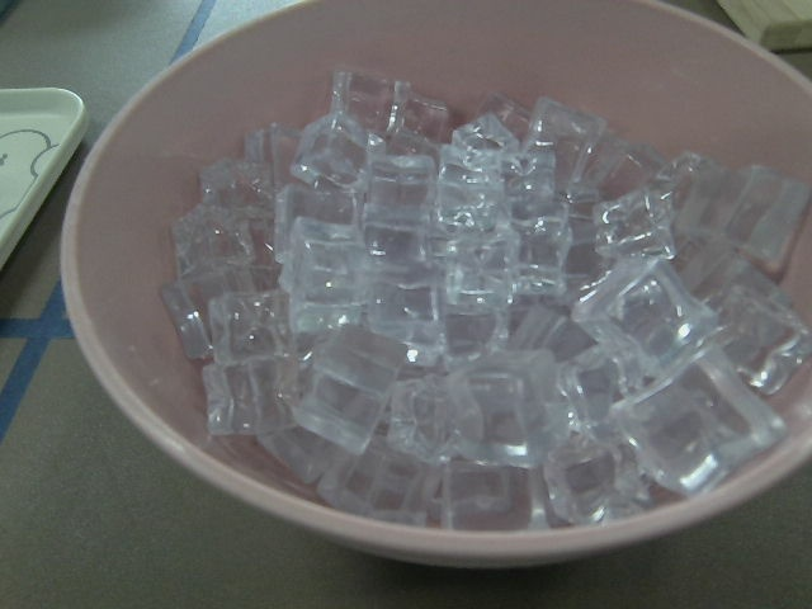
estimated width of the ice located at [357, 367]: 20 millimeters
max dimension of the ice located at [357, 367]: 30 millimeters
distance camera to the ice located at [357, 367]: 156 millimeters
